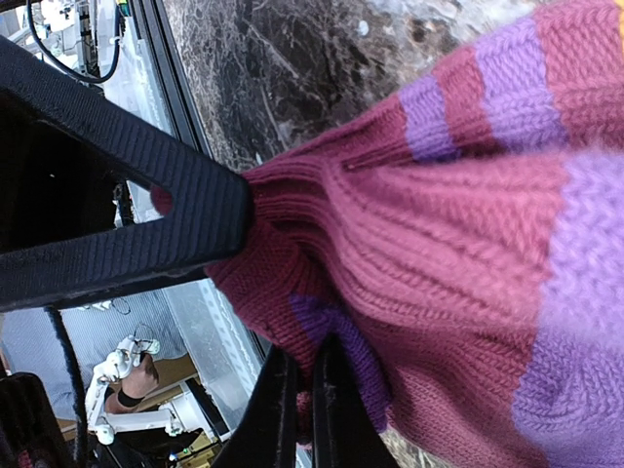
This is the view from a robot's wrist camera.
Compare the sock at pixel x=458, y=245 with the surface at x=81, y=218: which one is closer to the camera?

sock at pixel x=458, y=245

